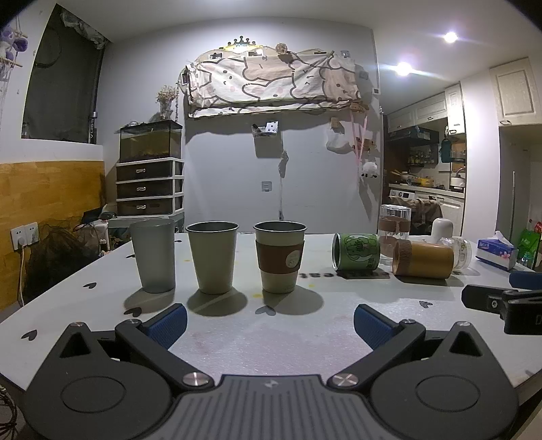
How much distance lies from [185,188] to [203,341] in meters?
1.20

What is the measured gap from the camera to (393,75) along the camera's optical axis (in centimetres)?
169.8

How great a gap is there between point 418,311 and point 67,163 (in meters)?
1.48

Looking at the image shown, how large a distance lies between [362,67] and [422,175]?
2.34m

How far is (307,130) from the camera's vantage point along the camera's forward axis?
1229 mm

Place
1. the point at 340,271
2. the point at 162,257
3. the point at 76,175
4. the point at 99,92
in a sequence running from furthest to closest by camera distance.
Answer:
the point at 99,92 → the point at 76,175 → the point at 340,271 → the point at 162,257

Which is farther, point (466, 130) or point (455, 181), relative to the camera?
point (455, 181)

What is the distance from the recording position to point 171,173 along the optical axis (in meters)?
1.09

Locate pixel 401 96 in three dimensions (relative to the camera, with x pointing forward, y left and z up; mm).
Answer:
(2156, -1441, 1666)

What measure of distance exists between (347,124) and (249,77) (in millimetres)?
584

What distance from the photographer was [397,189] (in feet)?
9.70

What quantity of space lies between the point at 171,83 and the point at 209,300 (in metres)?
1.35

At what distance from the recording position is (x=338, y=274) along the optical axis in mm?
464

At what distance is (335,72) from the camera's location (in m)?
1.10

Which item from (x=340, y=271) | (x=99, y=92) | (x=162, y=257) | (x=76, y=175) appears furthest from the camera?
(x=99, y=92)

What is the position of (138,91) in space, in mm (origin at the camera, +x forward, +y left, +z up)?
(1133, 777, 919)

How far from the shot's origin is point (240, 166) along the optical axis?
4.209 ft

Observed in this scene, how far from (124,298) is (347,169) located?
1243 mm

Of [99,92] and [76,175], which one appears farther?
[99,92]

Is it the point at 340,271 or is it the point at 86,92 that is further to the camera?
the point at 86,92

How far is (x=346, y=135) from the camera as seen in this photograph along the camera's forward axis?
1.23m

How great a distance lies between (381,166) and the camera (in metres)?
1.28

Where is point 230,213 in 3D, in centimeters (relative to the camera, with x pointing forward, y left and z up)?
(135.2, 21.8, 18.3)
